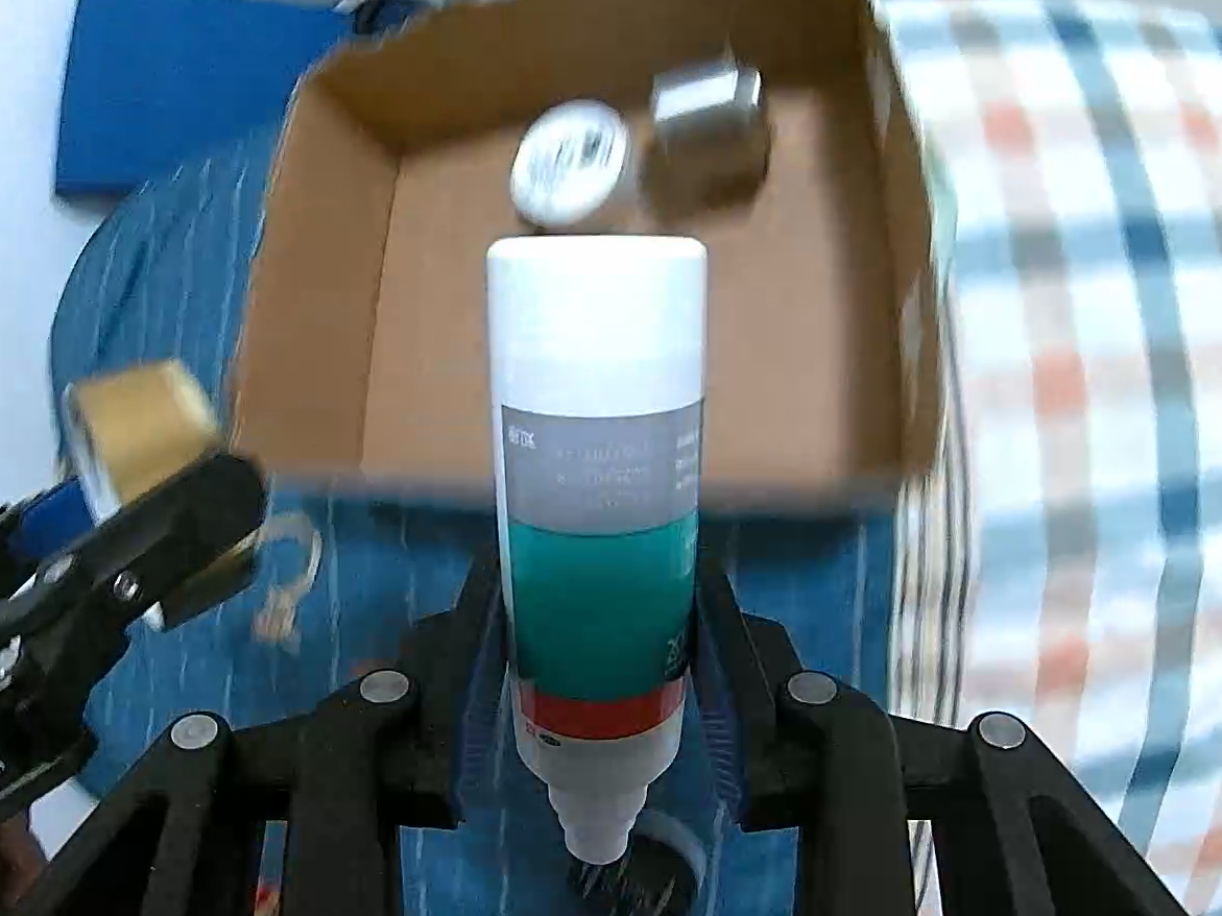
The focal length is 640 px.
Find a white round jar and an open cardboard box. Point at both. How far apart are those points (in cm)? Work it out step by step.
White round jar: pixel (572, 163), depth ≈ 32.8 cm
Open cardboard box: pixel (319, 337), depth ≈ 38.3 cm
Offset in the image plane ≈ 18.5 cm
Depth offset = 38.3 - 32.8 = 5.5 cm
Total distance = √(offset in the image plane² + depth offset²) = √(18.5² + 5.5²) = 19.3 cm
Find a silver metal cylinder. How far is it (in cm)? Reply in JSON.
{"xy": [708, 128], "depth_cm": 30.0}
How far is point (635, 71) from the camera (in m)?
0.357
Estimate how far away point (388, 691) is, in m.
0.078
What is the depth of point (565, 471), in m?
0.087
